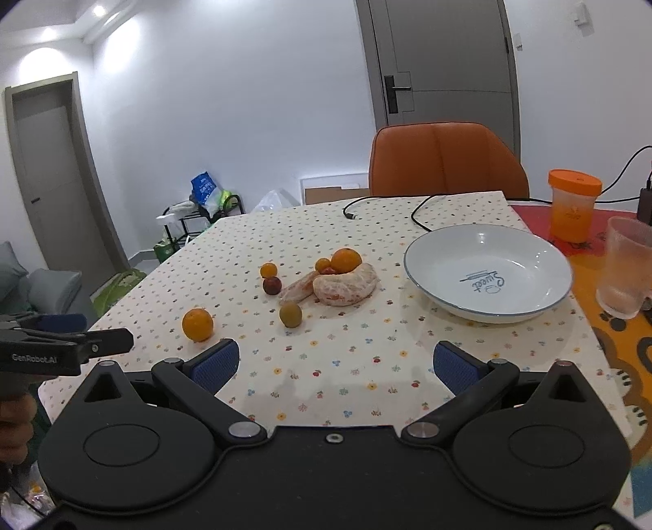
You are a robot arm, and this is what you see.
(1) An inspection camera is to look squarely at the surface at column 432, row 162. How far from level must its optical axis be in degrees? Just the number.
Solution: 19
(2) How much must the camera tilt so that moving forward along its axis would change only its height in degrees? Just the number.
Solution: 62
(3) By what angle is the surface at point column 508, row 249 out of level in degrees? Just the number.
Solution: 40
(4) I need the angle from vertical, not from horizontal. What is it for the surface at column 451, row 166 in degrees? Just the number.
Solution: 17
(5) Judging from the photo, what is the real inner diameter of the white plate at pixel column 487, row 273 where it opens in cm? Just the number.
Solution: 19.4
